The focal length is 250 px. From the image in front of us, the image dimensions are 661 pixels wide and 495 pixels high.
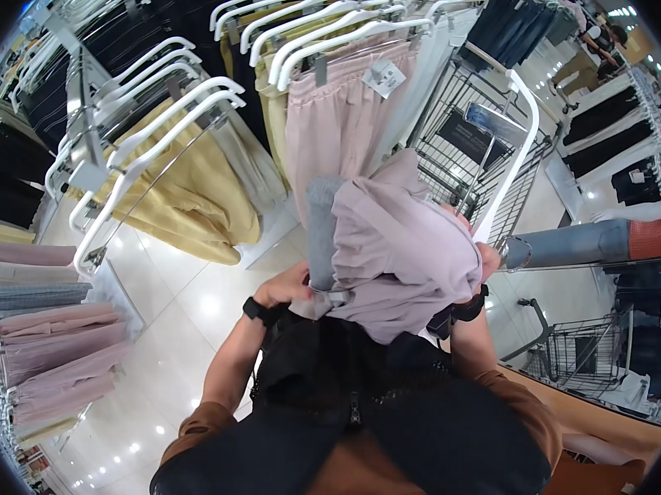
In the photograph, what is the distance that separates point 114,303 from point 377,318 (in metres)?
1.842

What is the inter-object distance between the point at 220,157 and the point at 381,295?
1.764ft

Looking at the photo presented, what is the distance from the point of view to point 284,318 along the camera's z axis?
0.615 meters

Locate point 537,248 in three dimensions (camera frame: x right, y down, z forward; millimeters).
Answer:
(1418, 7, 1310)

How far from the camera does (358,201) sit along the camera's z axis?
191 millimetres

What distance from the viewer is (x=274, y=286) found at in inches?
14.60

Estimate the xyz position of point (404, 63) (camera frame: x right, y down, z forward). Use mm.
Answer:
(157, -393, 419)

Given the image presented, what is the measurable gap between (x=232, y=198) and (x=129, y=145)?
22.11 inches

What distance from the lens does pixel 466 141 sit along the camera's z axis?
0.837m

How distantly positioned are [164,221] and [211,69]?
420mm

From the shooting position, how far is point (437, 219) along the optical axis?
208mm

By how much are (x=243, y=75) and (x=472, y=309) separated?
0.617 m

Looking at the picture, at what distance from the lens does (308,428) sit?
0.680ft

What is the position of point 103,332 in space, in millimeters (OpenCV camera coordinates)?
(-1627, 609, 1190)

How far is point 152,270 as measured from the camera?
1.406 m

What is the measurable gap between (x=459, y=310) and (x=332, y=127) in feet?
1.310

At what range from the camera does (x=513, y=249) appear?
1350 millimetres

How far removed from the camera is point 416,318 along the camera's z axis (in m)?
0.281
